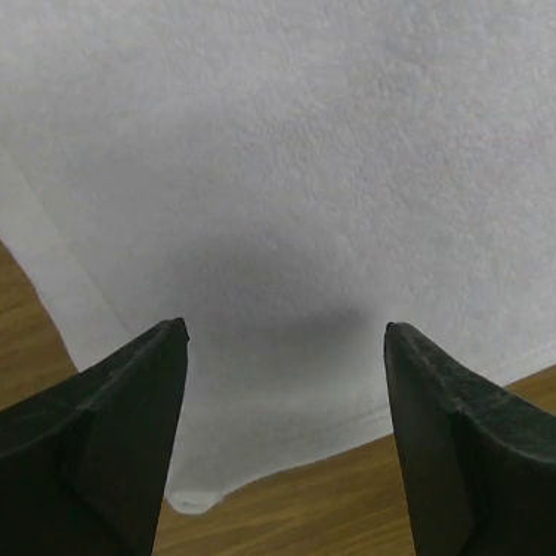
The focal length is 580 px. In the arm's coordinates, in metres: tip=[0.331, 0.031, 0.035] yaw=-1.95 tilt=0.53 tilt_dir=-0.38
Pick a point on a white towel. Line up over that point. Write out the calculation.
White towel: at (292, 127)
Where the gripper would land: (287, 298)
Error right in the picture ≈ 0.002 m
Error up in the picture ≈ 0.048 m
Picture right, in the arm's axes = (cos(yaw), sin(yaw)) = (cos(-1.95), sin(-1.95)) = (-0.370, -0.929)
Picture up, in the arm's axes = (-sin(yaw), cos(yaw)) = (0.929, -0.370)
Move = error right × picture right + error up × picture up = 0.002 × (-0.370, -0.929) + 0.048 × (0.929, -0.370) = (0.044, -0.020) m
Goal = tip + move = (0.331, 0.031) + (0.044, -0.020) = (0.375, 0.011) m
Distance to move = √(0.044² + (-0.020)²) = 0.048 m
Lined up already (within 0.02 m)? 0.048 ≥ 0.02, so no
